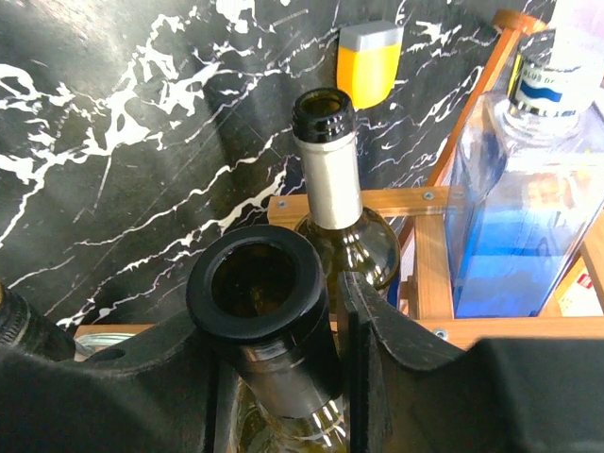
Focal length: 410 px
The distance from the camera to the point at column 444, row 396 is 4cm.
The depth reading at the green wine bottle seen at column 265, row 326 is 9cm.
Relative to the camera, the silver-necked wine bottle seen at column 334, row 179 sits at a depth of 20cm.
